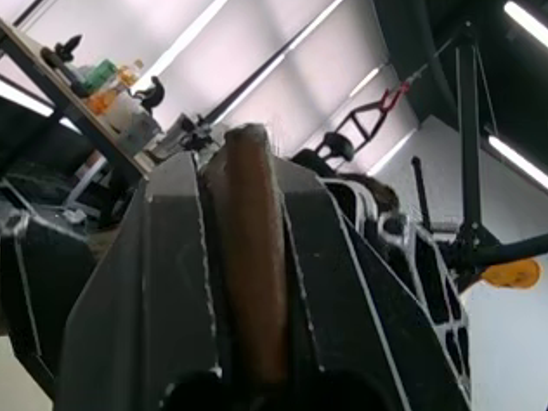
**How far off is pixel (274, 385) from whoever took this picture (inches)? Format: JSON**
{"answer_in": 2.6}

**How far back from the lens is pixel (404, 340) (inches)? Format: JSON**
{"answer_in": 2.6}

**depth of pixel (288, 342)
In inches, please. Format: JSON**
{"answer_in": 2.6}

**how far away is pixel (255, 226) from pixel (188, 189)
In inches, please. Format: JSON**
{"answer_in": 0.4}

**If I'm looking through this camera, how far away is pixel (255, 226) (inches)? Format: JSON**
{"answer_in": 2.8}

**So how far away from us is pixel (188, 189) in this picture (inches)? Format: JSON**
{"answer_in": 3.1}

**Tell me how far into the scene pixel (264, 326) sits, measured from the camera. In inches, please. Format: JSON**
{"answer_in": 2.6}

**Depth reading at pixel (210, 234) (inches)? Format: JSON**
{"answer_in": 2.9}

